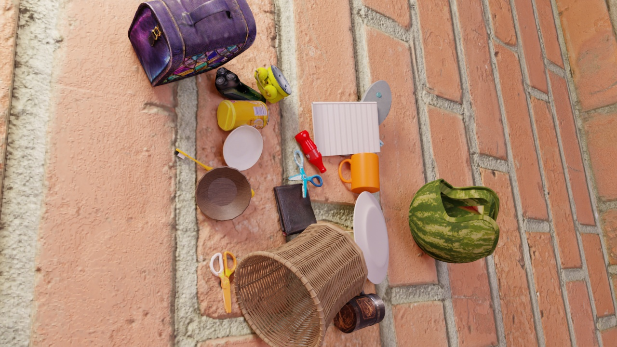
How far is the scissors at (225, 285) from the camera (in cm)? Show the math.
Opposite edges: (232, 253), (225, 311)
True span parallel to the image plane: about 12.2 cm
Span in pixels = sqrt((232 - 225)^2 + (311 - 253)^2) = 58 px
Focal length: about 440 px
Depth = focal length * true span / span in pixels = 440 * 12.2 / 58 = 92.6 cm
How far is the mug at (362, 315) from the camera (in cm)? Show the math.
Opposite edges: (336, 327), (382, 300)
True span parallel to the image plane: about 13.2 cm
Span in pixels = sqrt((382 - 336)^2 + (327 - 300)^2) = 53 px
Depth = focal length * true span / span in pixels = 440 * 13.2 / 53 = 109.6 cm
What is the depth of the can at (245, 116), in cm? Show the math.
Opposite edges: (216, 115), (268, 115)
True span parallel to the image plane: about 11.8 cm
Span in pixels = 268 - 216 = 52 px
Depth = focal length * true span / span in pixels = 440 * 11.8 / 52 = 99.8 cm
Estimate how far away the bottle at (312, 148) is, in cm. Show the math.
Opposite edges: (299, 132), (323, 172)
True span parallel to the image plane: about 12.0 cm
Span in pixels = sqrt((323 - 299)^2 + (172 - 132)^2) = 47 px
Depth = focal length * true span / span in pixels = 440 * 12.0 / 47 = 112.3 cm
